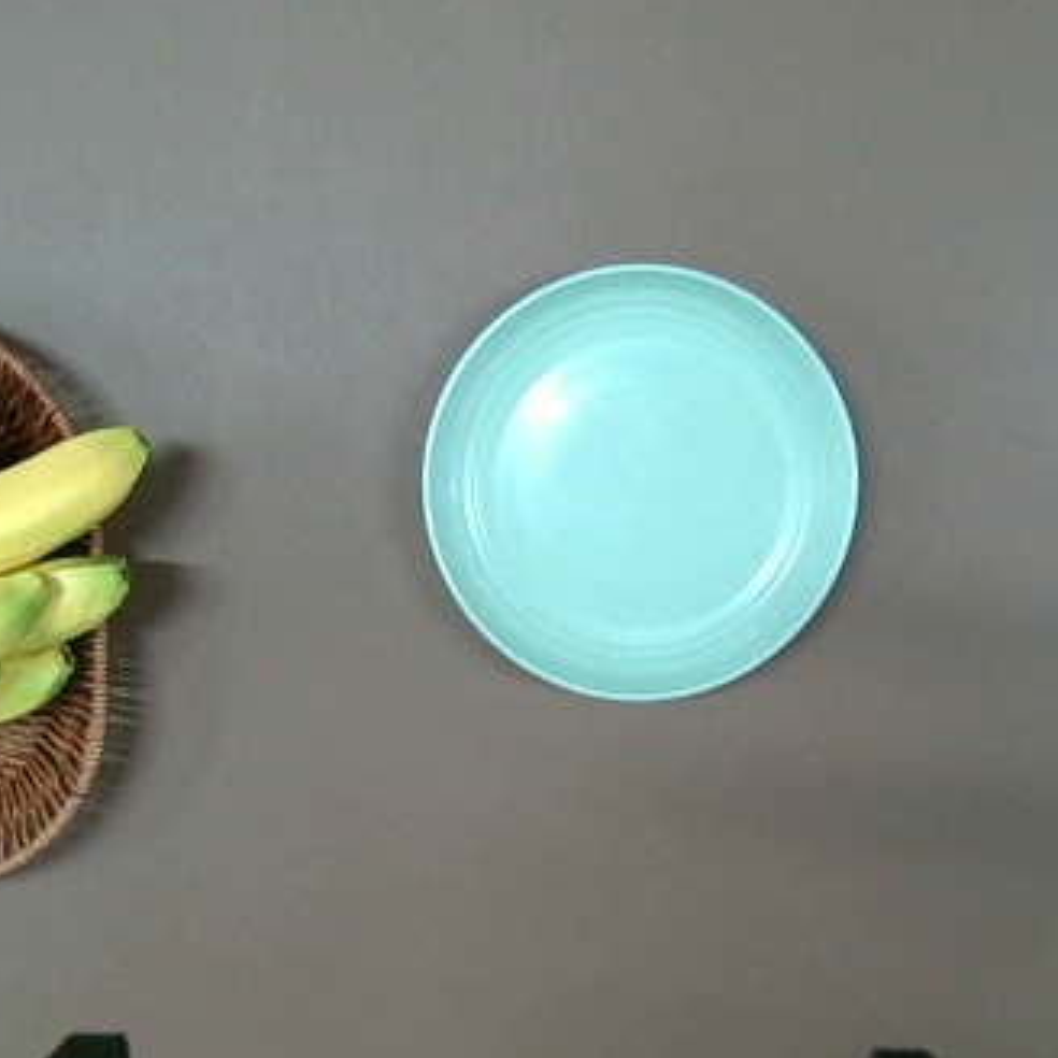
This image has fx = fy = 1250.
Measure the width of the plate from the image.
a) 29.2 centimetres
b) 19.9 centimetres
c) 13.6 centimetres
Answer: b)
